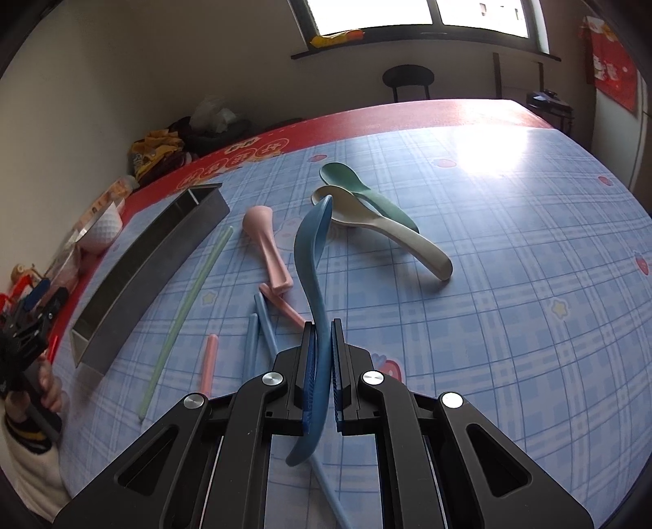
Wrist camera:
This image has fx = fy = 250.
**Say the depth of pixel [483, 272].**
The depth is 15.2 centimetres.

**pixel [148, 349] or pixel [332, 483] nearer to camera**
The nearer one is pixel [332, 483].

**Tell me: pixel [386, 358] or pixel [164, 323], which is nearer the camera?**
It's pixel [386, 358].

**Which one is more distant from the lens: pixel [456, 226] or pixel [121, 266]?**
I'd go with pixel [121, 266].

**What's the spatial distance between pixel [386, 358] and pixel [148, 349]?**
It comes to 21.6 centimetres.

